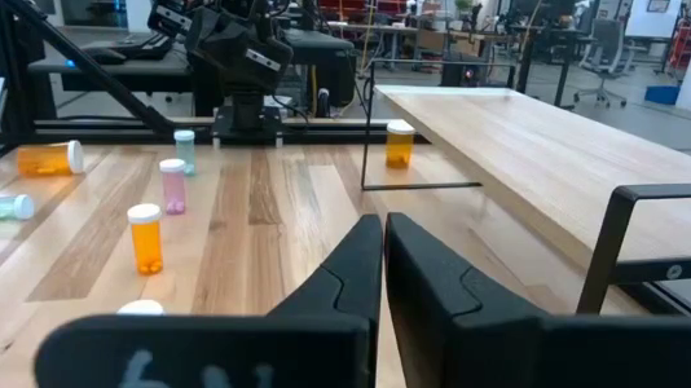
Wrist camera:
Query: Measuring the gap starting at the white cap at pixel <145, 214> and ending at the gripper, which direction would the ruler point, from the camera's view, right or left?
A) right
B) left
Result: A
Query: If the gripper's lateral error is its position minus the white cap at pixel <145, 214>'s, with leftward positive in the camera view, is that error negative or positive?
A) negative
B) positive
Result: A
Query: Which way should the pink bottle at pixel <174, 166> slide to reach the farther side edge of the photo, right or left?
A) right
B) left
Result: A
